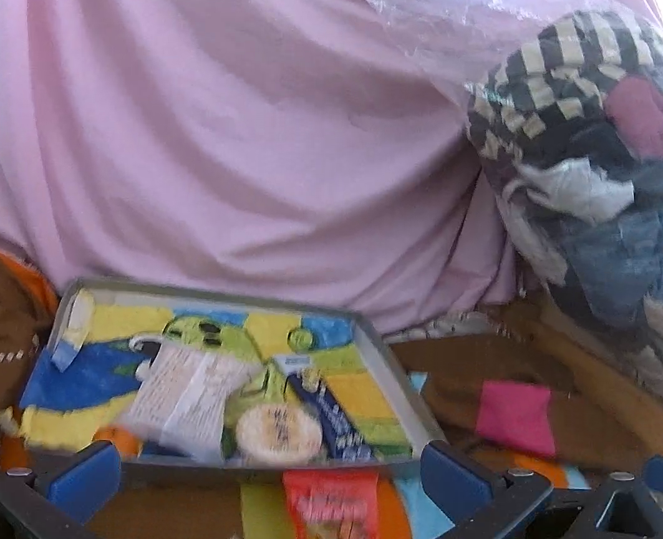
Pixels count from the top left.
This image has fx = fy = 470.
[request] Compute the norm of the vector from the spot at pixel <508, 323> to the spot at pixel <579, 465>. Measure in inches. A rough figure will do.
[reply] approximately 10 in
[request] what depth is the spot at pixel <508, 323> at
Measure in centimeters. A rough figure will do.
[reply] approximately 64 cm
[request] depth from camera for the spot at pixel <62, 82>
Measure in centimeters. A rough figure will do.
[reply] approximately 41 cm
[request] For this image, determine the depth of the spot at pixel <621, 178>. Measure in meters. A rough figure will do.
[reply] approximately 0.39 m
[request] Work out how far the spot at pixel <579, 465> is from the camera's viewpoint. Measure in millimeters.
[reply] approximately 402 mm
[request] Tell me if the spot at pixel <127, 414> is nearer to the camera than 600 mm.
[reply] yes
